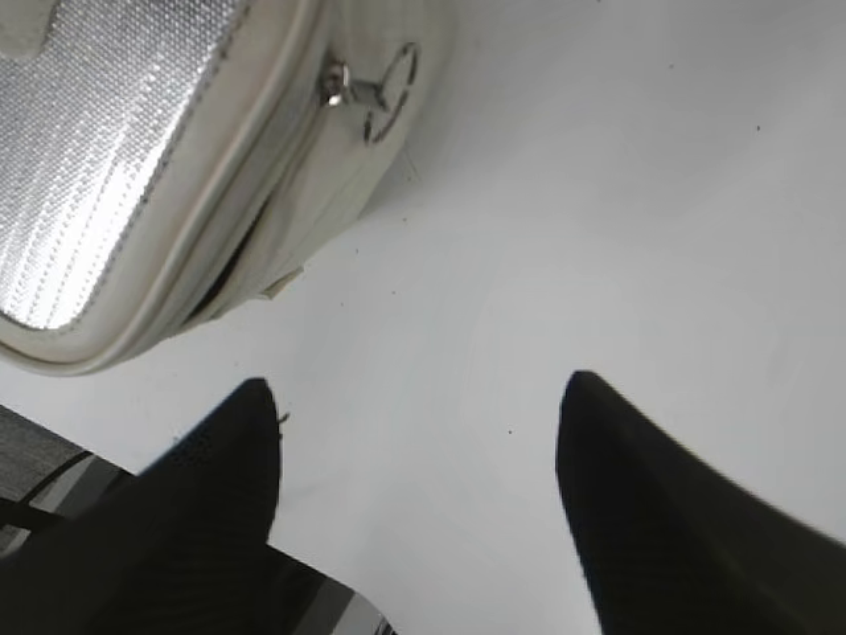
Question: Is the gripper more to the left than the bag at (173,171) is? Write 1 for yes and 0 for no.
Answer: 0

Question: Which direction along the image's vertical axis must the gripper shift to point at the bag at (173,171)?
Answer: Up, as the camera sees it.

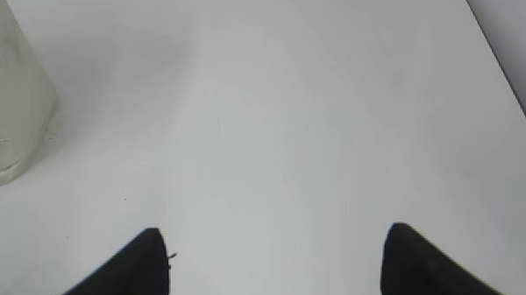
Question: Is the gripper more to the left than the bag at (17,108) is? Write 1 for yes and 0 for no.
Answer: 0

